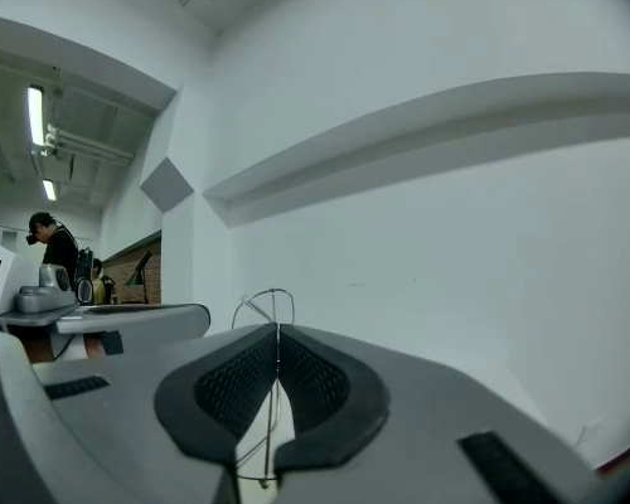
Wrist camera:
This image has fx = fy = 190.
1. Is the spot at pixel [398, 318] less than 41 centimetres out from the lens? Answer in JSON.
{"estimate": false}
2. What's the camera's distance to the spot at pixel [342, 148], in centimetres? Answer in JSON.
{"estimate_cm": 57.1}
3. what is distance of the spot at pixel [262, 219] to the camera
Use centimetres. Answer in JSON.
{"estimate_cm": 76.4}
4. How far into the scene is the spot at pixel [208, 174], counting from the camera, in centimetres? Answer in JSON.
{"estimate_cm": 71.5}
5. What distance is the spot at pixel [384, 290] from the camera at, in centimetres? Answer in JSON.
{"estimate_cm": 55.3}
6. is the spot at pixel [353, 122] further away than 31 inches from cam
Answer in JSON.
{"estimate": false}
